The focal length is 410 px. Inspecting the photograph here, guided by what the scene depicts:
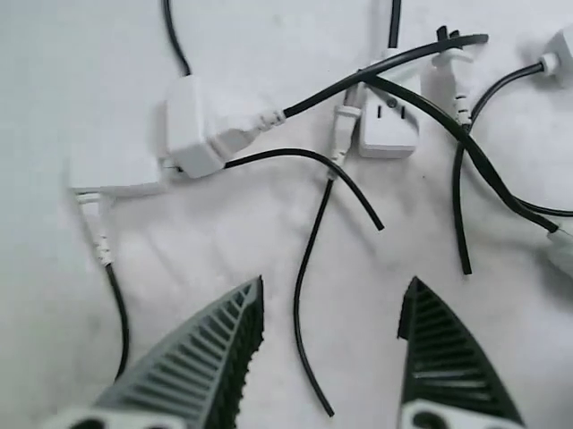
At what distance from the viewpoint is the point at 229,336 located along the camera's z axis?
0.336 ft

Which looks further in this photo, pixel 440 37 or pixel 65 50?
pixel 65 50

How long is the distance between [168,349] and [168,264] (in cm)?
12.1

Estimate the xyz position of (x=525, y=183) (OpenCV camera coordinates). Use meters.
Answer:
(0.120, -0.013, 0.197)

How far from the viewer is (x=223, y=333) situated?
0.103 metres

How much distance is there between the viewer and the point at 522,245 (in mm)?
197

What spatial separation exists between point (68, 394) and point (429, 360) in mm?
205

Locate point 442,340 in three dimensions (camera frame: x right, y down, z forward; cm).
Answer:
(4.0, 3.2, 10.0)

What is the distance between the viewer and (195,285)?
0.212 m

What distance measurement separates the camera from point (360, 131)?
0.652 feet

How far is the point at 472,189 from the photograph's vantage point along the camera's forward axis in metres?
0.199

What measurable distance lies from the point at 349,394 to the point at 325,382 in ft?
0.043

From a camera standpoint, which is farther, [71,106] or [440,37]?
[71,106]

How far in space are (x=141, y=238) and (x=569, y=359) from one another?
0.221 meters

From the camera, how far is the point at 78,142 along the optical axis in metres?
0.216

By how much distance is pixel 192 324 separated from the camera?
0.105m

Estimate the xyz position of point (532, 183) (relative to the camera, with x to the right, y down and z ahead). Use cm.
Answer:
(12.2, -1.3, 19.6)

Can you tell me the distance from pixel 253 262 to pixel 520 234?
0.429ft

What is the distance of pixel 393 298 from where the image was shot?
0.203m

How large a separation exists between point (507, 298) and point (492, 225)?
1.40 inches
